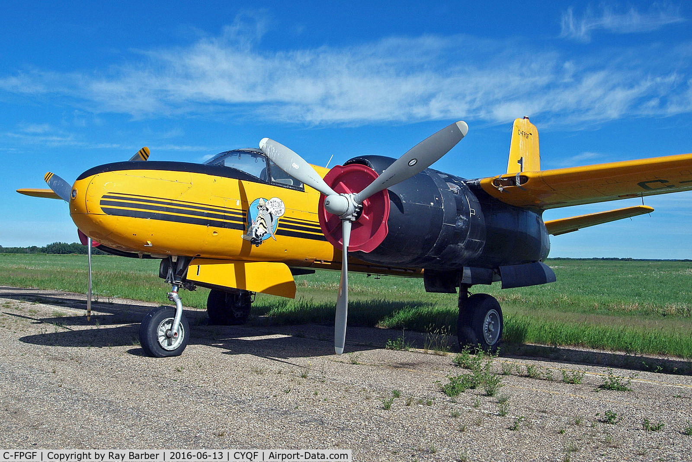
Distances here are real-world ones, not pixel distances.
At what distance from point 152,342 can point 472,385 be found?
4.76 m

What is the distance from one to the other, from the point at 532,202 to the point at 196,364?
6.81 metres

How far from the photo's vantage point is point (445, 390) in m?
6.11

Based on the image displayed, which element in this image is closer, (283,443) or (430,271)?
(283,443)

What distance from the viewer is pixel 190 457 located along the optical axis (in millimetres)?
3795

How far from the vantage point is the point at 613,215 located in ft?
42.0

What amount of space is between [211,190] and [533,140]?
9454 mm

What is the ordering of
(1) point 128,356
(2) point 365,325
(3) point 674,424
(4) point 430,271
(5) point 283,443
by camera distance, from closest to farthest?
(5) point 283,443
(3) point 674,424
(1) point 128,356
(4) point 430,271
(2) point 365,325

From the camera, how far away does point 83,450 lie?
12.7ft

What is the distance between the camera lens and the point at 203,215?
26.1 ft

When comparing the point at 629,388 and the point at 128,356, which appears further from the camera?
the point at 128,356

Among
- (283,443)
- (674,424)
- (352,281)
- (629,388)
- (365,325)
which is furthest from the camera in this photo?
(352,281)

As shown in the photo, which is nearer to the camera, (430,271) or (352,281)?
(430,271)

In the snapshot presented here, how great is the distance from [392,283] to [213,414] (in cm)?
3215

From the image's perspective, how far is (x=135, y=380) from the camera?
6.38 m

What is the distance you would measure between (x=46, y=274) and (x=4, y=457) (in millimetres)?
37461

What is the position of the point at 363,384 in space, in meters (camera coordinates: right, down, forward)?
(0.23, 2.00, 6.49)

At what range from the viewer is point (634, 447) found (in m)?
4.26

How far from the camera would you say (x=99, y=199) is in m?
7.18

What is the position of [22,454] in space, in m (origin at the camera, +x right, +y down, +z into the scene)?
(-2.43, 1.68, 3.75)

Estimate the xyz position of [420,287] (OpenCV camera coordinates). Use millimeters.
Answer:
(4950, 3781, 33312)

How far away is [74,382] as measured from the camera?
6242mm

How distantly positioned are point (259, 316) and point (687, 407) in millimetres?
11427
